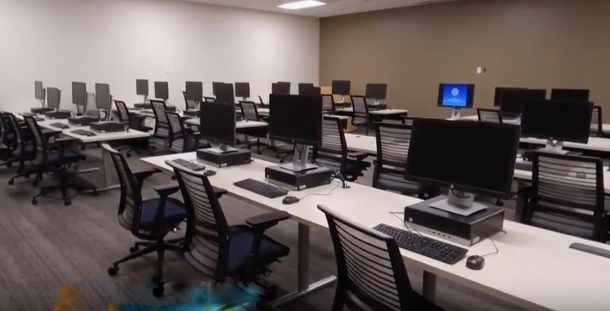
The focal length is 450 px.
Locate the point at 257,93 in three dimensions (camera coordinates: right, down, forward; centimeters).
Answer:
(-124, -159, 1159)

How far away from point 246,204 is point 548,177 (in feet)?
9.71

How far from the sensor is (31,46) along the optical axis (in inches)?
315

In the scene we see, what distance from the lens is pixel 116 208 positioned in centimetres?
472

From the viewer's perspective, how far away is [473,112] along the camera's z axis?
995 cm

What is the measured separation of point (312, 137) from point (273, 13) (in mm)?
9412

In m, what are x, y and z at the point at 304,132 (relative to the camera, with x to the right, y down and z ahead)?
(0.00, -0.15, 2.96)

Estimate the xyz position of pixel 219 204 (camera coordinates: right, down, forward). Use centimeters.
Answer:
(-43, 25, 225)

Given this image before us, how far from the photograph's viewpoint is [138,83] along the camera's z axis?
29.6 feet

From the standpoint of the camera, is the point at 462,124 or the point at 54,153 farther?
the point at 54,153

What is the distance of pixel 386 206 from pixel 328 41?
10883mm

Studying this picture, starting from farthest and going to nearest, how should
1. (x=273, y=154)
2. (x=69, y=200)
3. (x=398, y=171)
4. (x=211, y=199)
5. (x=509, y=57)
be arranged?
(x=509, y=57) → (x=273, y=154) → (x=69, y=200) → (x=398, y=171) → (x=211, y=199)

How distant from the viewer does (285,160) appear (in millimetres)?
7125

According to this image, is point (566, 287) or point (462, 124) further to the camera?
point (462, 124)

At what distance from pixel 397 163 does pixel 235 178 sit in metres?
1.47

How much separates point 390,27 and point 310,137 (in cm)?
914

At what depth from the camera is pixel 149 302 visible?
2.81 meters

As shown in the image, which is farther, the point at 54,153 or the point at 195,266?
the point at 54,153

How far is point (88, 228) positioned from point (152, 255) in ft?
3.26

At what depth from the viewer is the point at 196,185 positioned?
90.8 inches

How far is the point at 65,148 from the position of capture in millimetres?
5172

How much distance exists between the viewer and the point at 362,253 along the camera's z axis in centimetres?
165

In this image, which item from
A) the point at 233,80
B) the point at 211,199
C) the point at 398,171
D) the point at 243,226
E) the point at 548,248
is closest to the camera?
the point at 548,248
